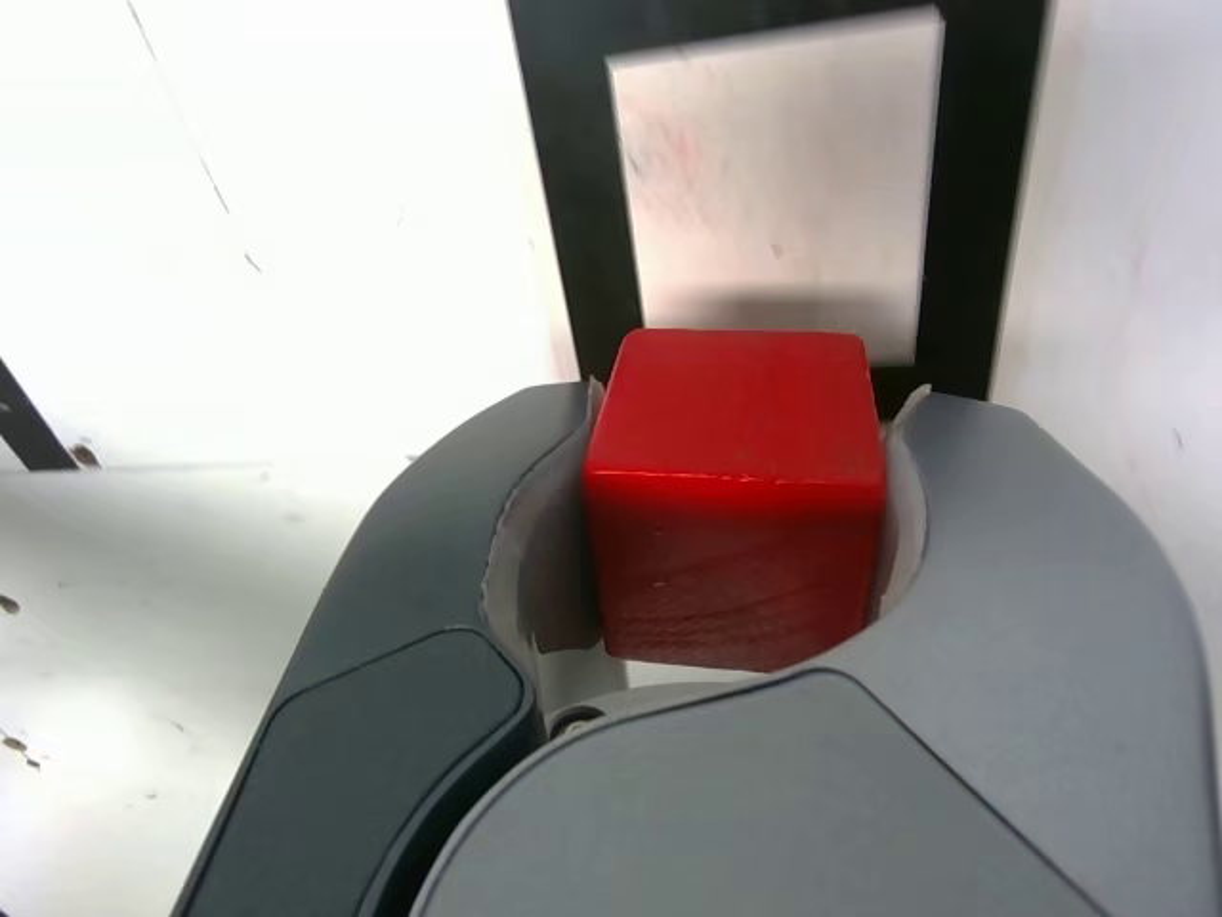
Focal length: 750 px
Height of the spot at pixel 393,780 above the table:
130 mm
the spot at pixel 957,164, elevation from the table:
0 mm
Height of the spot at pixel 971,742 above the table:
125 mm
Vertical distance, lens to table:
162 mm
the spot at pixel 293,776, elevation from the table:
131 mm
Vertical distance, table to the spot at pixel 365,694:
122 mm
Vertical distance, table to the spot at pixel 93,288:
0 mm
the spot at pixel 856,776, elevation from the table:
129 mm
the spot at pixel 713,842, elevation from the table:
135 mm
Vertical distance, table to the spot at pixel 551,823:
135 mm
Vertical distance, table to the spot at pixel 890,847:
134 mm
